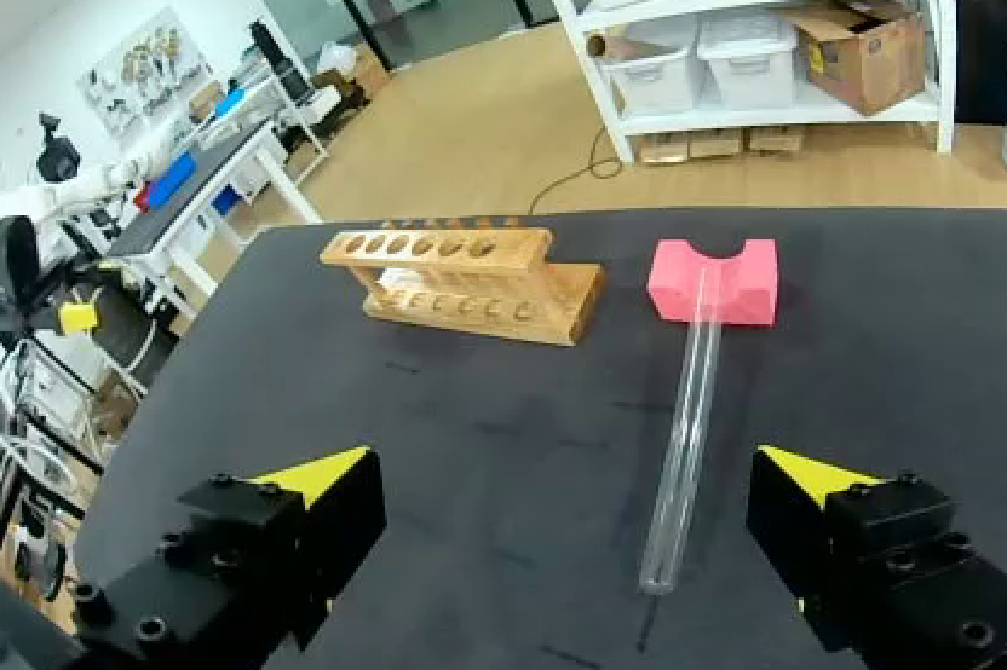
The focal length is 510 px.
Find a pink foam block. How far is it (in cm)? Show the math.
Pixel: (746, 279)
Edges: (647, 282), (775, 282)
Apparent size = 775 - 647 = 128 px
Physical size: about 8.3 cm
Distance = focal length * physical size / apparent size = 510 * 8.3 / 128 = 33.1 cm
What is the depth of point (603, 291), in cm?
39.7
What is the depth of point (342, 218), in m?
2.49
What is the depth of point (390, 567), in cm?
29.2
